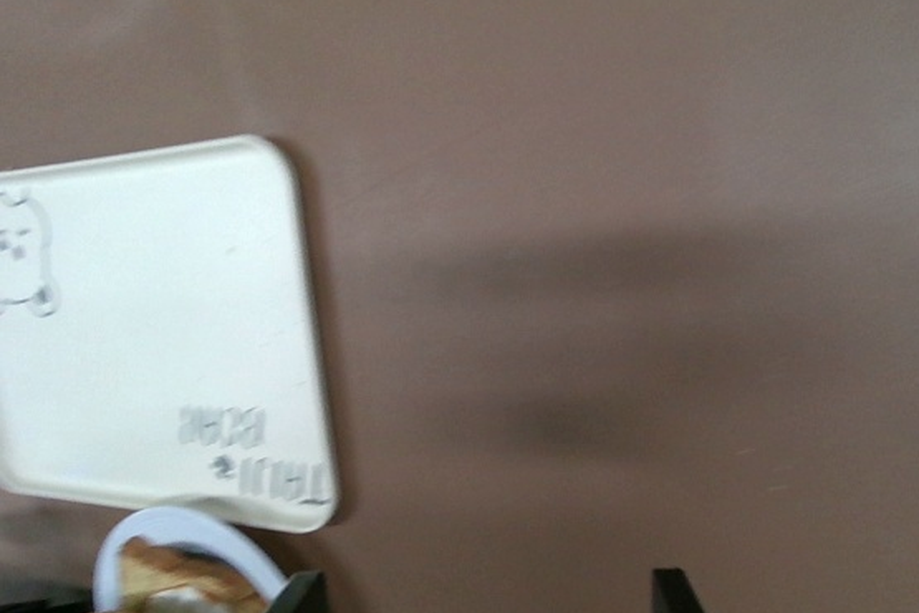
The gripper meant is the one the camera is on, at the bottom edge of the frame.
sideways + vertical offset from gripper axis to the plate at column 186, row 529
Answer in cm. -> Go 23.7 cm to the left and 10.0 cm down.
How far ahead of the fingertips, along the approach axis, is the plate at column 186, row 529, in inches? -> Something like 11.3 in.
